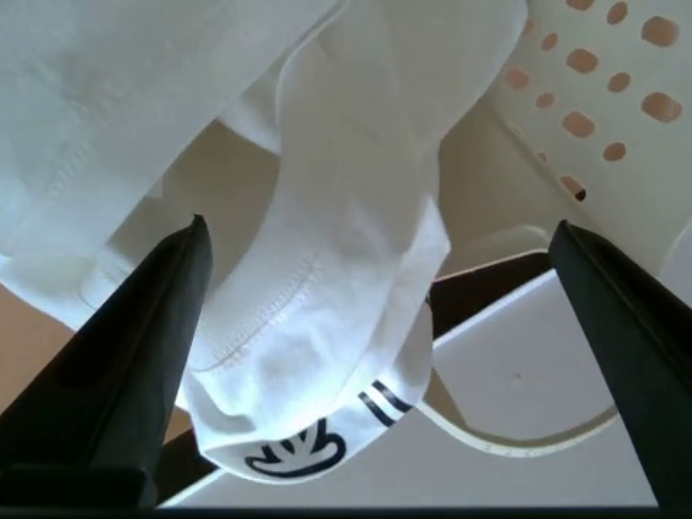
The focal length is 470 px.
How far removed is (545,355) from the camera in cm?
61.2

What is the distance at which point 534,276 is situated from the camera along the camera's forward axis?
0.664 m

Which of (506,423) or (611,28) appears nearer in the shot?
(611,28)

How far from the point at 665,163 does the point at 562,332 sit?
39.8cm

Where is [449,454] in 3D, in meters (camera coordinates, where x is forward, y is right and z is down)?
(0.591, 0.129, 0.247)

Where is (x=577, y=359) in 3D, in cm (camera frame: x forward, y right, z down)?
(59.3, 29.2, 12.7)

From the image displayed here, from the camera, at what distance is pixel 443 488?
1.885 ft

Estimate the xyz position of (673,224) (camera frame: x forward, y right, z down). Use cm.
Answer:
(25.5, 17.9, -1.9)

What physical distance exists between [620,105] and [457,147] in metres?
0.100

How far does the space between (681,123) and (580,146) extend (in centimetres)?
5.3

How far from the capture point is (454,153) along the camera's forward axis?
1.025 feet

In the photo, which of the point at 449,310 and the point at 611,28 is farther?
the point at 449,310

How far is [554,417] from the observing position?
56.8 cm

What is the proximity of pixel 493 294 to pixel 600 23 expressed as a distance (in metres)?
0.429

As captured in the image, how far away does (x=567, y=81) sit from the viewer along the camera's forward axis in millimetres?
310

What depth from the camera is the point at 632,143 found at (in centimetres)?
27.7

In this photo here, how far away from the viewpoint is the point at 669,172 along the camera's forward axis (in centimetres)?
26.3

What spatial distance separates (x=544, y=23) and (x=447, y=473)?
0.499 m

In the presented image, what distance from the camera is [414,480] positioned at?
592 mm

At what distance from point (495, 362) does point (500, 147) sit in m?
0.396
